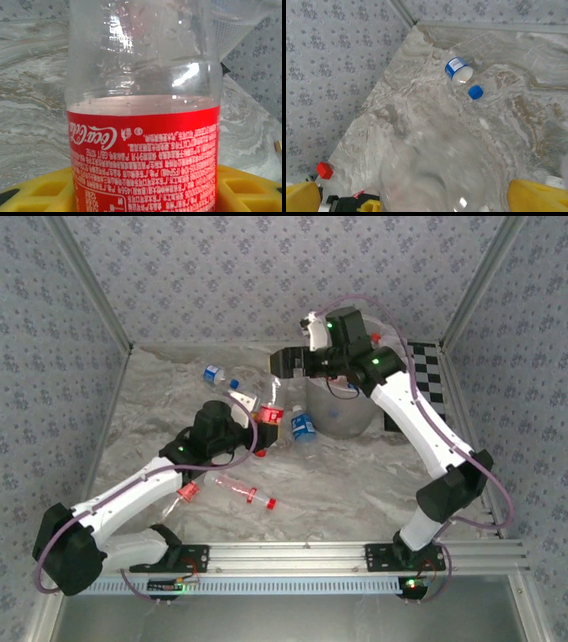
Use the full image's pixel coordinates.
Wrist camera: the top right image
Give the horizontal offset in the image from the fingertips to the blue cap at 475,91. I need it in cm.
right: 14.6 cm
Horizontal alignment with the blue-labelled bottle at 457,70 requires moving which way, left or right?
right
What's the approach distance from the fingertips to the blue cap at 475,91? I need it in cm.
34.8 cm
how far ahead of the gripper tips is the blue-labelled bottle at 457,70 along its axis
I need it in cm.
39.3 cm
